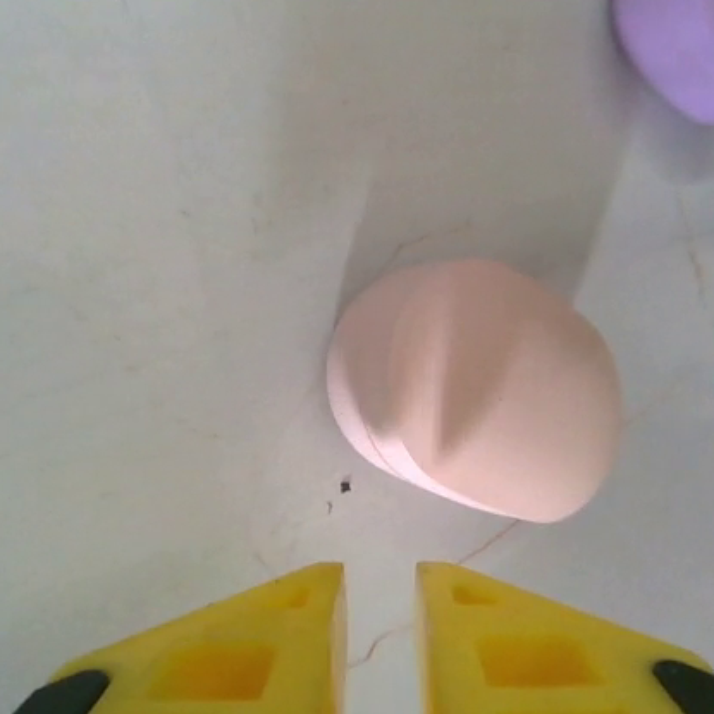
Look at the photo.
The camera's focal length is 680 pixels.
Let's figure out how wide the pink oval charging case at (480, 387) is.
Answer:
4.1 centimetres
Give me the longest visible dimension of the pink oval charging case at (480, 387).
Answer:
5.9 centimetres
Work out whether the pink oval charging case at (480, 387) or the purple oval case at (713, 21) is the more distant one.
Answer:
the purple oval case
